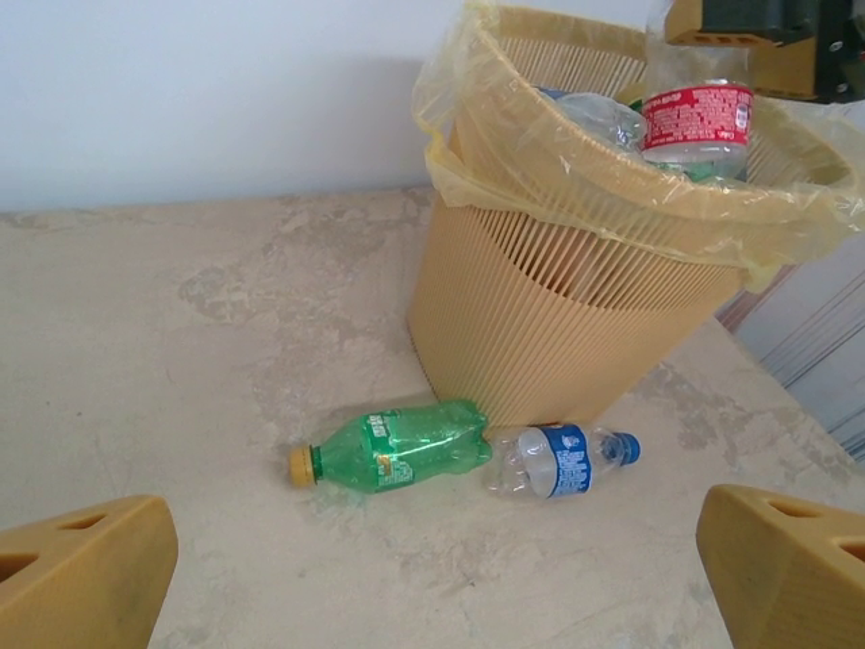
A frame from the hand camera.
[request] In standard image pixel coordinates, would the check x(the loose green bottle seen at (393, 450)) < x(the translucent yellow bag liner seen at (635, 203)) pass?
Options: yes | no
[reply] yes
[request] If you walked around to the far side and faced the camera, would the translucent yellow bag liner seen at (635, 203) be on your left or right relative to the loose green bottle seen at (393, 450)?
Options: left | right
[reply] left
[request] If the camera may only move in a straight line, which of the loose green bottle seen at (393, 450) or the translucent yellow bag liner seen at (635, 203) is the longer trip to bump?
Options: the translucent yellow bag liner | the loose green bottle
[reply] the loose green bottle
